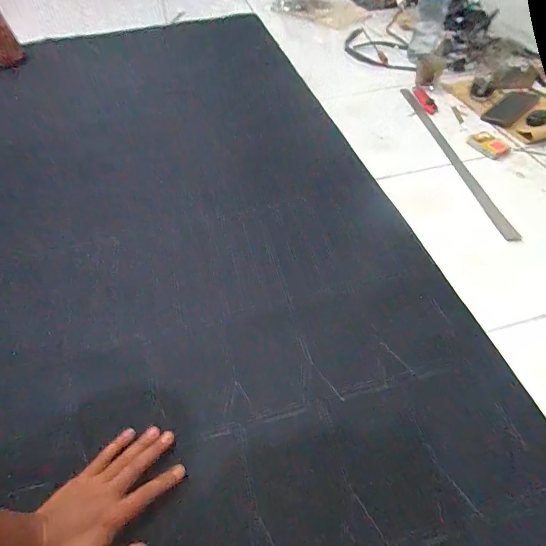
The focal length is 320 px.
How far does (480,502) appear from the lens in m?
0.360

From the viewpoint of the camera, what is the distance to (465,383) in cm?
43.4

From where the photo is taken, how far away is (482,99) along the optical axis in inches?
35.55

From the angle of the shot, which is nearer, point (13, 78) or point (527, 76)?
point (527, 76)

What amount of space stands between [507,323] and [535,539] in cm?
28.2

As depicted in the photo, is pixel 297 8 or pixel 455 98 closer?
pixel 455 98

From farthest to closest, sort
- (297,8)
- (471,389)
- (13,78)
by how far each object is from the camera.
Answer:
(297,8) → (13,78) → (471,389)

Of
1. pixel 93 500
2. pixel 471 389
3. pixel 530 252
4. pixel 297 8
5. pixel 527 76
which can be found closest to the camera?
pixel 93 500

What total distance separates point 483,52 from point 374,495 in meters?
1.275

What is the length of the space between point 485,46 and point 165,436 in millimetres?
1368

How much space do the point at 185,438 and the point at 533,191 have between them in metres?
0.806

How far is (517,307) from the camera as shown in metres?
0.520

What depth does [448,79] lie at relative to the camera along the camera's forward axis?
94.5 centimetres

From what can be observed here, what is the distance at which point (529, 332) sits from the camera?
498 millimetres

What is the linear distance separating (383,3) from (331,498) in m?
1.777

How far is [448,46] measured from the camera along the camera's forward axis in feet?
3.772

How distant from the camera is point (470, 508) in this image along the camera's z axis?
0.359 meters

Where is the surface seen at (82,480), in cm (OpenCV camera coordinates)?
(-22.2, 24.2, 37.0)

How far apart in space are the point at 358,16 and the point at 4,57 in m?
1.381

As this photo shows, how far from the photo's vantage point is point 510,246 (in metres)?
0.588

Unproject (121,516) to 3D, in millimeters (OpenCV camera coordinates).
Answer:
(-168, 269, 352)

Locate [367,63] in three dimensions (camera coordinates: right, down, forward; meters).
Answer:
(0.322, -0.714, 1.084)

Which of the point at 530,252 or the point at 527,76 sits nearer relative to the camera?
the point at 530,252
